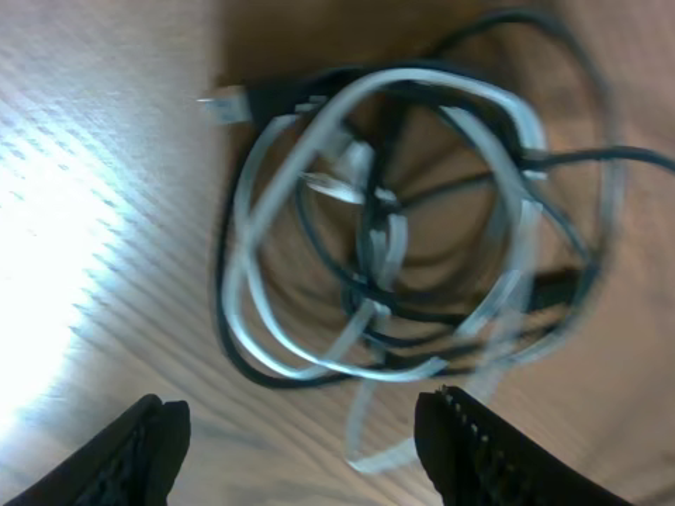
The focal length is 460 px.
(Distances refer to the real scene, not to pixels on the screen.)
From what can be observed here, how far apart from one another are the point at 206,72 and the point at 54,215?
0.238ft

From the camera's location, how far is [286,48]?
0.153 m

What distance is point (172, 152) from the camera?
15.5cm

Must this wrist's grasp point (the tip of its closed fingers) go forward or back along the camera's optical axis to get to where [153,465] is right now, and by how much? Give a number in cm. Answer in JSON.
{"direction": "back", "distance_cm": 1.8}

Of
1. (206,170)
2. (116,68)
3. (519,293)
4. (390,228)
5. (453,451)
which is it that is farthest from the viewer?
(519,293)

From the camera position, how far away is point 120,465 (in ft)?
0.204

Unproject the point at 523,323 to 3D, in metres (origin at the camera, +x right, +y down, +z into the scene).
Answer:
(0.092, 0.036, 0.236)

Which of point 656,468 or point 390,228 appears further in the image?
point 656,468

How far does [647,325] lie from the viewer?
0.866 ft

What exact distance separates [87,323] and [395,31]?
158 mm

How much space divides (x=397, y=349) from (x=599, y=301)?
0.111 meters

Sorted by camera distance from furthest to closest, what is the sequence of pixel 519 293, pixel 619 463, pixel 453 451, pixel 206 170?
pixel 619 463, pixel 519 293, pixel 206 170, pixel 453 451

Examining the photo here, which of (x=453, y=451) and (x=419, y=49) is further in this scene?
(x=419, y=49)

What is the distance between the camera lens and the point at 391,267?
200 mm

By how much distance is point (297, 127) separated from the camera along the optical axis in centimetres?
16.4

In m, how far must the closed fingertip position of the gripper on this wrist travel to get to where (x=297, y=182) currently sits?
0.099

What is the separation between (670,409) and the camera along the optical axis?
30.3cm

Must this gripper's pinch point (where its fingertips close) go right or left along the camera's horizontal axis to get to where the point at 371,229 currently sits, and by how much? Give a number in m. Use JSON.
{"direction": "right", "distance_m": 0.023}

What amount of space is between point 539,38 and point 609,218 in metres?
0.095

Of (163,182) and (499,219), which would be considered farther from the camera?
(499,219)

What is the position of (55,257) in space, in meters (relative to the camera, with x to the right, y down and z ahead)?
(-0.102, 0.002, 0.157)

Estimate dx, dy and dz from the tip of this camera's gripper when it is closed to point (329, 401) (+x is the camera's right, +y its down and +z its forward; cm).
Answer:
(0.5, 3.8, 12.6)

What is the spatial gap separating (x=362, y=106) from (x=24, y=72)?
11.1 centimetres

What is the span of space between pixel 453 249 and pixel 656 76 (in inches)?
4.29

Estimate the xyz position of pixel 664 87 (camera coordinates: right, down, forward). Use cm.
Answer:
(13.8, -7.0, 20.4)

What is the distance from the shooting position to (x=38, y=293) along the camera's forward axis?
16.0cm

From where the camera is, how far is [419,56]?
0.549 ft
